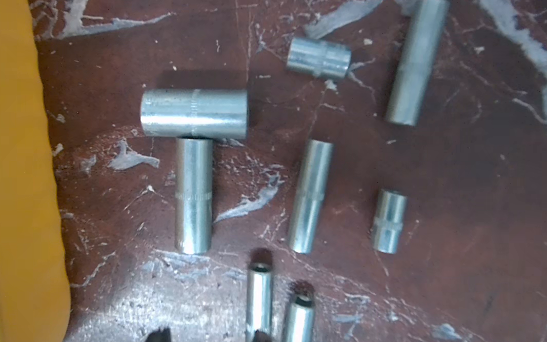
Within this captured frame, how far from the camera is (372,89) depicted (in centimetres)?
16.1

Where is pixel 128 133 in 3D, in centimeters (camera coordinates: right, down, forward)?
(-7.2, -1.7, 16.0)

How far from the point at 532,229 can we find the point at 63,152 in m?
0.21

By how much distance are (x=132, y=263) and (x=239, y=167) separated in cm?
7.2

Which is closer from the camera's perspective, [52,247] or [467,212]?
[52,247]

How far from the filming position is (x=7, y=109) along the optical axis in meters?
0.12

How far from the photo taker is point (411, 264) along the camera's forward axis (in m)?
0.17

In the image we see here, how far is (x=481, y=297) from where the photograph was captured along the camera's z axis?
17.4cm

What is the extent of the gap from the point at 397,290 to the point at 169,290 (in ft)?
0.35

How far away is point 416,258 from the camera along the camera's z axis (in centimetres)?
17.1

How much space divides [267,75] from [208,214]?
6.5 cm

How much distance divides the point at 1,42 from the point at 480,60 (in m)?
0.20

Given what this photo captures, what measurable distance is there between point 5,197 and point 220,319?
11.1 cm

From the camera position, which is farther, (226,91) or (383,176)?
(383,176)

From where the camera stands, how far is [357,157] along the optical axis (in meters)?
0.17

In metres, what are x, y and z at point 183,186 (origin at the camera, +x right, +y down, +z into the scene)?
(-0.041, 0.006, 0.150)

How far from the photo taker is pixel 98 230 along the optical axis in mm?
165

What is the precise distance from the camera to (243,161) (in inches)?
6.43

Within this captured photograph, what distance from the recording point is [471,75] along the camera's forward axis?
0.16 metres

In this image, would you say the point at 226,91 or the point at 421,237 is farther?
the point at 421,237

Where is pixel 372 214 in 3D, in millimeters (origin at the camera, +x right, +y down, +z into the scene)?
(42, 18, 168)
